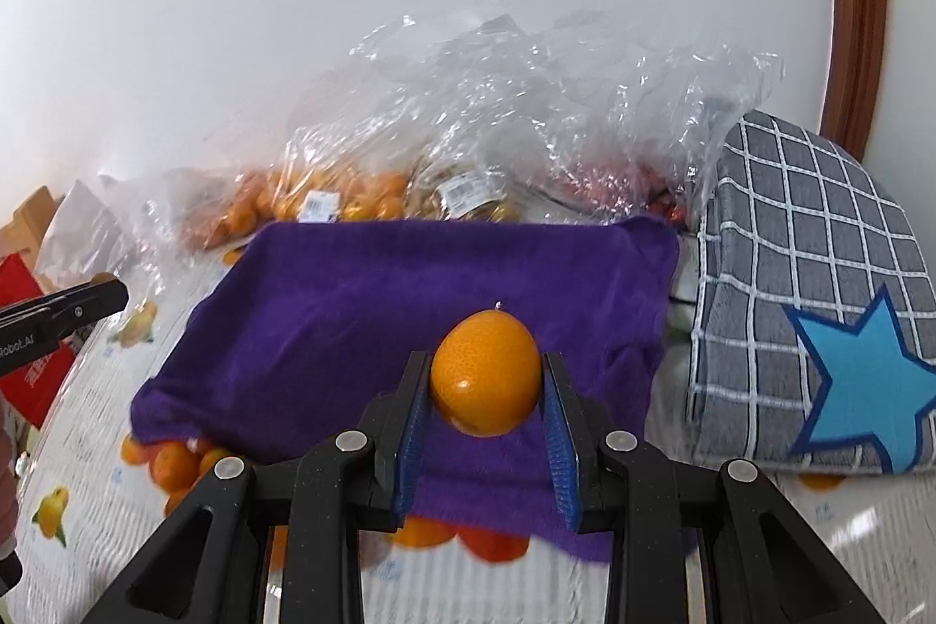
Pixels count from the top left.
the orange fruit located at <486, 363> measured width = 33 mm
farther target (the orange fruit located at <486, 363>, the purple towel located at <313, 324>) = the purple towel
